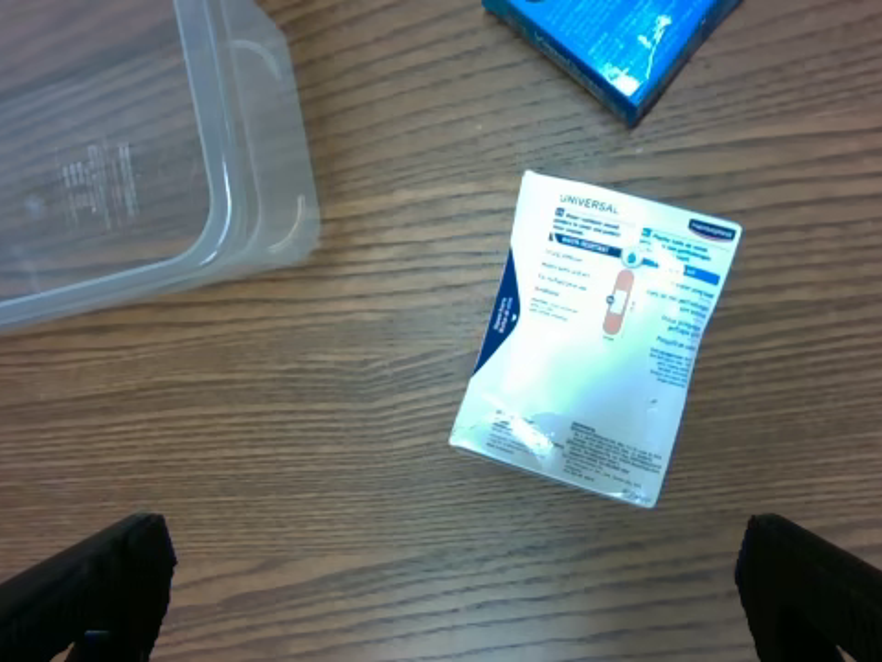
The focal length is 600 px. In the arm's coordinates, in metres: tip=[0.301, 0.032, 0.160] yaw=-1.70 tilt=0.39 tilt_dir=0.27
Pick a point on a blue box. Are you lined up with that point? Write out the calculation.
Blue box: pixel (621, 43)
Where the gripper would land: (503, 399)
Gap right in the image ≈ 0.041 m
Gap up in the image ≈ 0.131 m
Image right, in the arm's axes = (cos(yaw), sin(yaw)) = (cos(-1.70), sin(-1.70)) = (-0.129, -0.992)
Image up, in the arm's axes = (-sin(yaw), cos(yaw)) = (0.992, -0.129)
Move = gap right × image right + gap up × image up = 0.041 × (-0.129, -0.992) + 0.131 × (0.992, -0.129) = (0.125, -0.058) m
Goal = tip + move = (0.301, 0.032) + (0.125, -0.058) = (0.426, -0.026) m
Length of the move = √(0.125² + (-0.058)²) = 0.138 m
Lined up (within 0.02 m)? 0.138 ≥ 0.02, so no
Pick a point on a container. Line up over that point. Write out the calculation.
Container: pixel (90, 175)
Where the gripper would land: (503, 399)
Gap right in the image ≈ -0.209 m
Gap up in the image ≈ 0.096 m
Image right, in the arm's axes = (cos(yaw), sin(yaw)) = (cos(-1.70), sin(-1.70)) = (-0.129, -0.992)
Image up, in the arm's axes = (-sin(yaw), cos(yaw)) = (0.992, -0.129)
Move = gap right × image right + gap up × image up = -0.209 × (-0.129, -0.992) + 0.096 × (0.992, -0.129) = (0.122, 0.195) m
Goal = tip + move = (0.301, 0.032) + (0.122, 0.195) = (0.423, 0.227) m
Length of the move = √(0.122² + 0.195²) = 0.230 m
Already lined up (within 0.02 m)? 0.230 ≥ 0.02, so no
